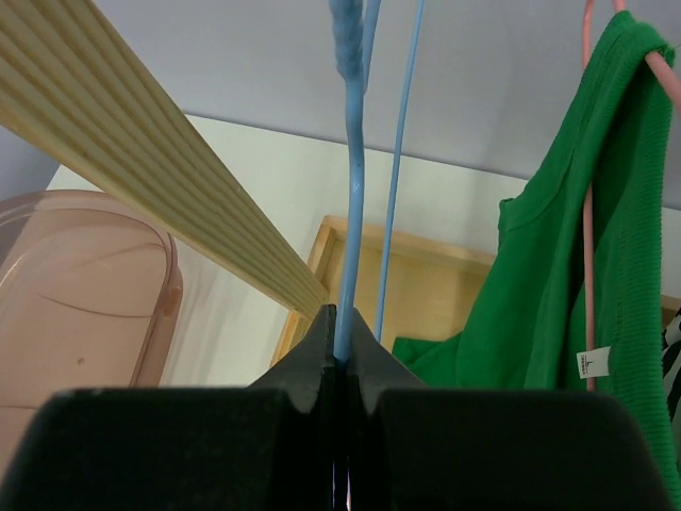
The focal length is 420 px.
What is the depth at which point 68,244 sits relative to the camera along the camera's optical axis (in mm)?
622

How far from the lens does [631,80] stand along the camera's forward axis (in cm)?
16.1

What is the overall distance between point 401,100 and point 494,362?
0.335 m

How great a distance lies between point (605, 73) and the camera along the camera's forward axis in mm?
176

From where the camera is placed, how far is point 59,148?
133 mm

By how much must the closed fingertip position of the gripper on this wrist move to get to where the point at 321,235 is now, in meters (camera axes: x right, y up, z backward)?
(-0.029, 0.051, -0.405)

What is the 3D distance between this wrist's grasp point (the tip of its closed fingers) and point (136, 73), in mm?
117

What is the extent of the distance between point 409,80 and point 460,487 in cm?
50.4

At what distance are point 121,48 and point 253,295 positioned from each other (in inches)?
18.46

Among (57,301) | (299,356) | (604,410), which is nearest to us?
(604,410)

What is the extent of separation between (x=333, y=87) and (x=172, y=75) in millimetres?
264

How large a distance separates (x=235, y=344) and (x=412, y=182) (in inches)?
13.66

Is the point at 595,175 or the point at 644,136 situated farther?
the point at 595,175

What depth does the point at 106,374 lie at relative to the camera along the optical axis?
573 millimetres

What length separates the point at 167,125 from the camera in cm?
17.6

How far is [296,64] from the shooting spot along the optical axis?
1.726 feet

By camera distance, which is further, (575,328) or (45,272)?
(45,272)

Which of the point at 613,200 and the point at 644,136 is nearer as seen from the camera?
the point at 644,136

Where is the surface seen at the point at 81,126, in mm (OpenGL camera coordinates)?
(-88, 45, -137)

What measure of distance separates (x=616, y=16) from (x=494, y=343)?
0.286m

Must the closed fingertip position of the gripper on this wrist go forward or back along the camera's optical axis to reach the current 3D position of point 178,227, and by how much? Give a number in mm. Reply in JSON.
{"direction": "forward", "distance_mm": 56}

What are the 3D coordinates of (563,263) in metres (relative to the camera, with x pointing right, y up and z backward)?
(0.118, -0.002, -0.223)

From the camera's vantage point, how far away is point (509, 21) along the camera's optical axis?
1.263 ft

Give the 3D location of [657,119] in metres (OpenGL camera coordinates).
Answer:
(0.116, 0.052, -0.153)

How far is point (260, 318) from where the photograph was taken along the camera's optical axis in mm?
579

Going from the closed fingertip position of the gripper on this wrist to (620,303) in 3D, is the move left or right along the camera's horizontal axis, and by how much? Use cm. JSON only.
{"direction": "right", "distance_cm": 11.0}

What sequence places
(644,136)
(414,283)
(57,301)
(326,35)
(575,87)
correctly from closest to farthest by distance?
(644,136) → (575,87) → (326,35) → (414,283) → (57,301)
